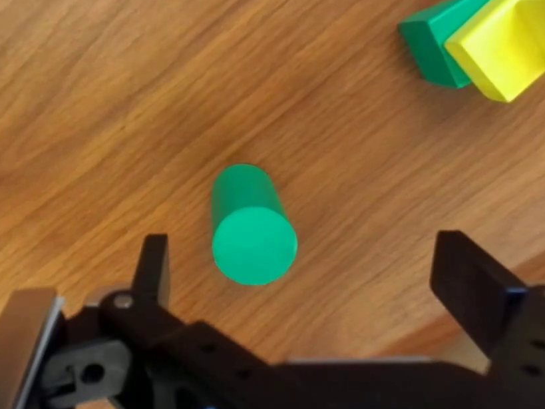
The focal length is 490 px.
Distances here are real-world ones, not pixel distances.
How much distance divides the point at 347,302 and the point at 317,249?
0.109 feet

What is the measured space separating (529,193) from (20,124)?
234 millimetres

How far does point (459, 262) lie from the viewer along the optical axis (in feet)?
0.498

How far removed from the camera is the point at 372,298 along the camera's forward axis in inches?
9.87

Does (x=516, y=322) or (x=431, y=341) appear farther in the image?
(x=431, y=341)

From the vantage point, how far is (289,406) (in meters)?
0.075

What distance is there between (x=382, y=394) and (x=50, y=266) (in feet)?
0.608

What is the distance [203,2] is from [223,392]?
0.166 m

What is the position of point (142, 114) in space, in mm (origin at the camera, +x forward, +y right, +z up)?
(209, -57, 39)

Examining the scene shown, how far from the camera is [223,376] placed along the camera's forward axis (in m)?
0.084

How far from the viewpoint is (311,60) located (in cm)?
21.1

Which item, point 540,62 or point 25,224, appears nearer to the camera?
point 540,62

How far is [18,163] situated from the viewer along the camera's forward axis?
0.688ft

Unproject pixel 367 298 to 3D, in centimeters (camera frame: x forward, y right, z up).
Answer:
(25.0, 4.7, -4.6)

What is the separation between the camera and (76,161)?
0.212 m

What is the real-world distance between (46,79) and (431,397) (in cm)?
18.8

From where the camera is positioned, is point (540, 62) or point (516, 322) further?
point (540, 62)

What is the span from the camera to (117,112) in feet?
0.682

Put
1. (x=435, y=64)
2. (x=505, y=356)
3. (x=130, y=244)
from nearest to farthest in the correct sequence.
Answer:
(x=505, y=356)
(x=435, y=64)
(x=130, y=244)

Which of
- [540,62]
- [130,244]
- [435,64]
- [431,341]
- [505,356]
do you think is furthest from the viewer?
[431,341]

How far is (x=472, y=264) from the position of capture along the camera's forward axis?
14.5cm

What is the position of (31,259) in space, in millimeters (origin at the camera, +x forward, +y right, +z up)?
(224, -116, -26)
